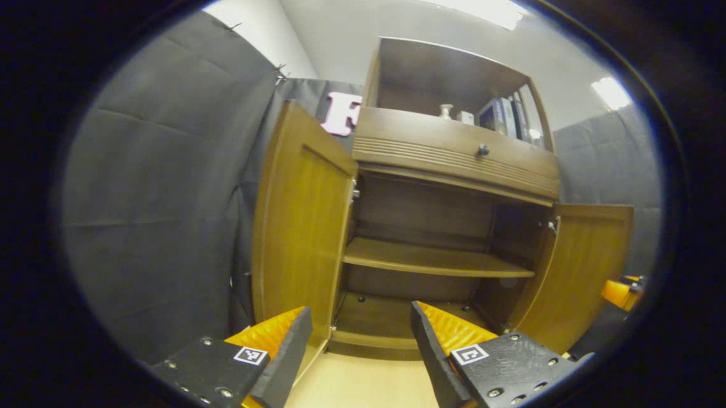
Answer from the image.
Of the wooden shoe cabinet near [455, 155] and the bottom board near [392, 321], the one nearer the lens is the wooden shoe cabinet.
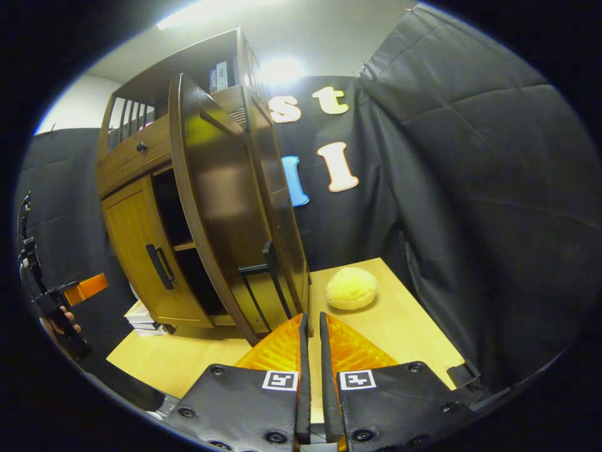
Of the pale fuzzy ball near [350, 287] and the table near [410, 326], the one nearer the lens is the table.
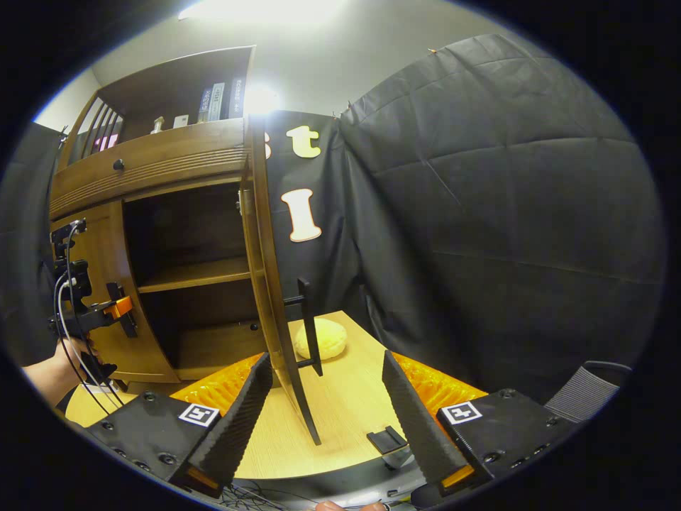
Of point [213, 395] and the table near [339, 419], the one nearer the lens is point [213, 395].
